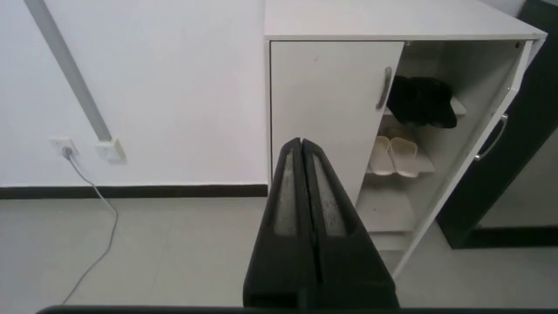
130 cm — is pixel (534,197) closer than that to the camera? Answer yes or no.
yes

